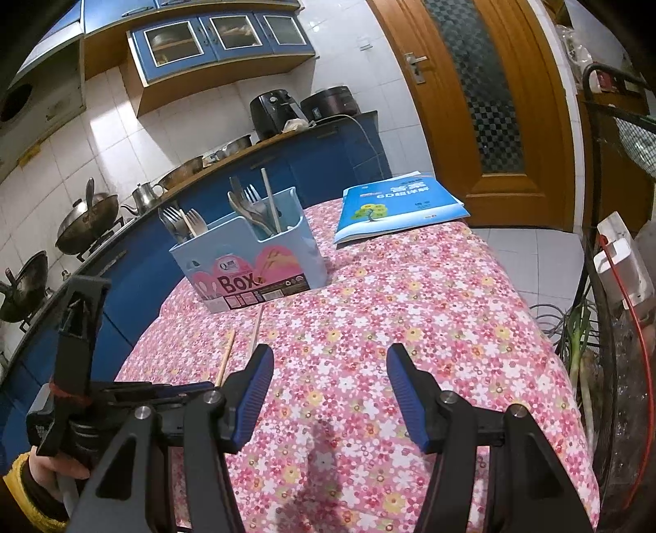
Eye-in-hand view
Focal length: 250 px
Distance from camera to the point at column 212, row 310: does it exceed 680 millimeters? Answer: nope
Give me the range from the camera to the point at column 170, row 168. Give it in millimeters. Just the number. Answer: 977
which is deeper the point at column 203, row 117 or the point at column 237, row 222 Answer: point at column 203, row 117
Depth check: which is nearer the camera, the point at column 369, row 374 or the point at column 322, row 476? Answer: point at column 322, row 476
